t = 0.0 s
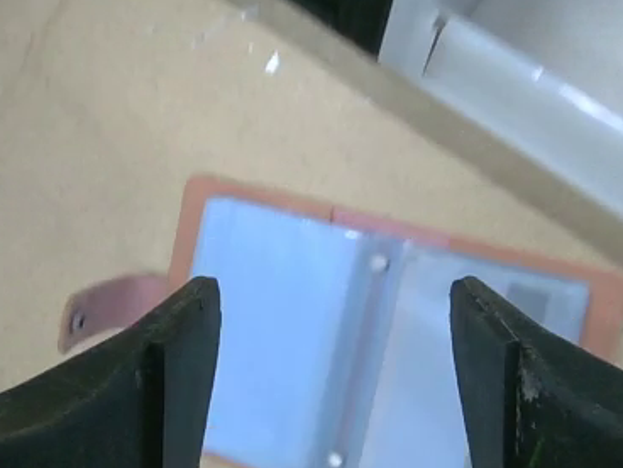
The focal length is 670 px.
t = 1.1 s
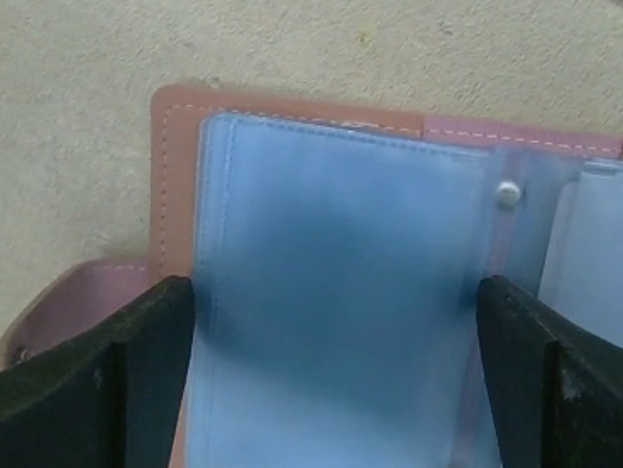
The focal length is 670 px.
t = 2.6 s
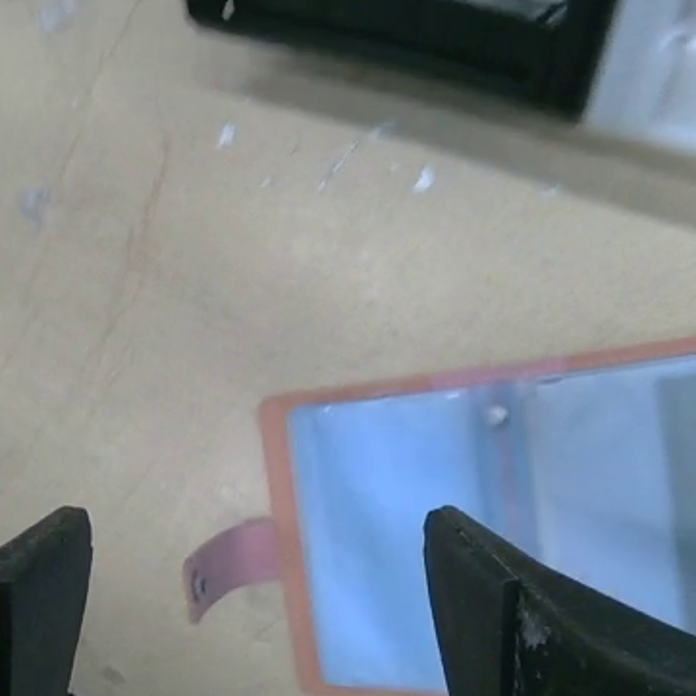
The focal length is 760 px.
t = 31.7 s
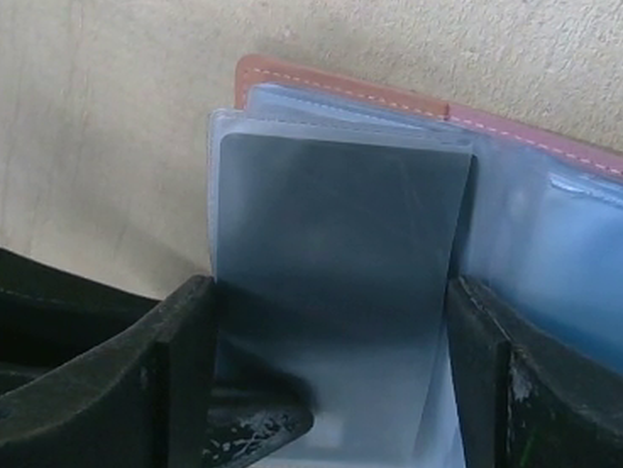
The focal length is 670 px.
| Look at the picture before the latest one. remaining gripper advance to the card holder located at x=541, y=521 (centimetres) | 4 |
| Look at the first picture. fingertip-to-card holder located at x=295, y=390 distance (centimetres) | 10 |
